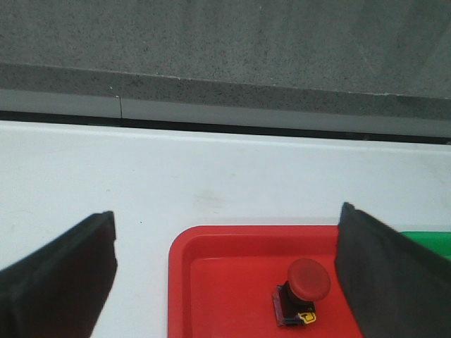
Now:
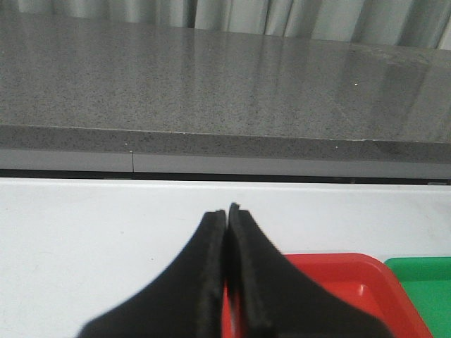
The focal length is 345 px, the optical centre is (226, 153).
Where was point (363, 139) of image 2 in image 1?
[385, 93]
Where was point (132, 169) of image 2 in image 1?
[120, 115]
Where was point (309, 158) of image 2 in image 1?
[321, 111]
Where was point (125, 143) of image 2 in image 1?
[110, 86]
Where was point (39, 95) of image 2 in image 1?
[8, 20]
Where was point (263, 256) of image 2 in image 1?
on the gripper
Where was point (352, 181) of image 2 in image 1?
[365, 137]
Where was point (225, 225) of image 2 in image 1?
on the gripper
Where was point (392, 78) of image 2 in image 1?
[423, 14]
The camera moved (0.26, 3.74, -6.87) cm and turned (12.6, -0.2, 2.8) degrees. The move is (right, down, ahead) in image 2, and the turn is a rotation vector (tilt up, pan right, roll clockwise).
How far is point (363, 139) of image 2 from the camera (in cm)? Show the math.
Match in image 1: (385, 93)
Lens distortion: small
Corrected for the turn = (385, 93) rotated by (-12.6, 0.2, -2.8) degrees = (383, 162)
Parallax in y = 162 − 139 = 23 px
Pixels from centre = 162 − 153 = 9 px
Depth = (focal length × move down − pixels from centre × move ahead) / parallax = (345 × 3.74 − 9 × (-6.87)) / 23 = (1290.3 − (-61.83)) / 23 = 1352.13 / 23 = 58.8 cm
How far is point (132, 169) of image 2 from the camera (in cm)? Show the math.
Match in image 1: (120, 115)
Lens distortion: small
Corrected for the turn = (120, 115) rotated by (-12.6, 0.2, -2.8) degrees = (121, 196)
Parallax in y = 196 − 169 = 27 px
Pixels from centre = 196 − 153 = 43 px
Depth = (focal length × move down − pixels from centre × move ahead) / parallax = (345 × 3.74 − 43 × (-6.87)) / 27 = (1290.3 − (-295.41)) / 27 = 1585.71 / 27 = 58.7 cm
